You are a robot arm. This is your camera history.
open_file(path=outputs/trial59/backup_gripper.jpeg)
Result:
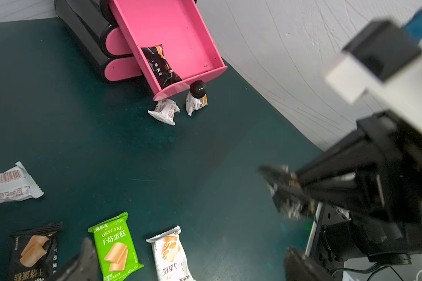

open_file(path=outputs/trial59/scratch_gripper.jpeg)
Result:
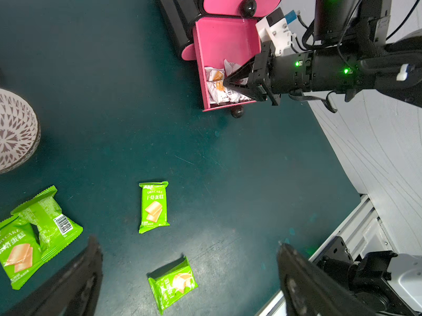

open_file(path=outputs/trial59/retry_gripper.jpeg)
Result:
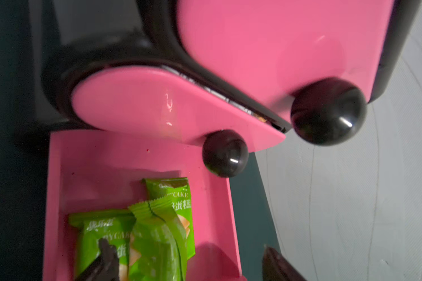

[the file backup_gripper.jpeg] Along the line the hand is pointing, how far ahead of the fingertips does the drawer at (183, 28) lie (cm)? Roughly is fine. 36
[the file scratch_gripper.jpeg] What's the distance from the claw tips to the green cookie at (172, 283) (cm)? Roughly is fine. 24
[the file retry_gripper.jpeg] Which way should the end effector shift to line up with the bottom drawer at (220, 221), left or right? right
